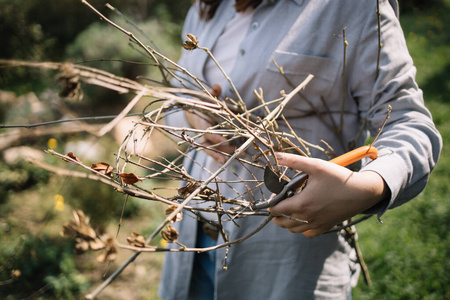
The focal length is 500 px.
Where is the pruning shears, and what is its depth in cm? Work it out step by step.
Location: (301, 178)
Opposite edges: (252, 206), (376, 148)
Span in the image = √((376 − 252)² + (206 − 148)²) = 137 px
True span ≈ 18.7 cm
Depth = focal length × true span / span in the image = 500 × 18.7 / 137 = 68.2 cm
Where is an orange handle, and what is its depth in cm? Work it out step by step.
Location: (355, 155)
Opposite edges: (330, 161), (377, 150)
Span in the image = √((377 − 330)² + (161 − 150)²) = 48 px
True span ≈ 6.6 cm
Depth = focal length × true span / span in the image = 500 × 6.6 / 48 = 68.8 cm
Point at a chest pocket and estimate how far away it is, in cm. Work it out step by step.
Location: (299, 74)
Opposite edges: (268, 62), (341, 98)
Span in the image = √((341 − 268)² + (98 − 62)²) = 81 px
True span ≈ 13.4 cm
Depth = focal length × true span / span in the image = 500 × 13.4 / 81 = 82.7 cm
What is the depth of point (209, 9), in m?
0.987
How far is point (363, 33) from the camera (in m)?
0.764
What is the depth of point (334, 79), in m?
0.804
